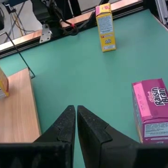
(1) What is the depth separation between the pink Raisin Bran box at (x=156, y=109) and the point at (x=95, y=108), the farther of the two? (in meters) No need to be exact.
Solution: 0.17 m
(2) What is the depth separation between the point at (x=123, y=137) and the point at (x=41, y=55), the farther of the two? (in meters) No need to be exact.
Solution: 0.53 m
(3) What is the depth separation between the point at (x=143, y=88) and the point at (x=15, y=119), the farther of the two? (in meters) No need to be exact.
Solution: 0.12 m
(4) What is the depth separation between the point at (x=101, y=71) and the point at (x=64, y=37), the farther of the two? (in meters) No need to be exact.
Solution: 0.19 m
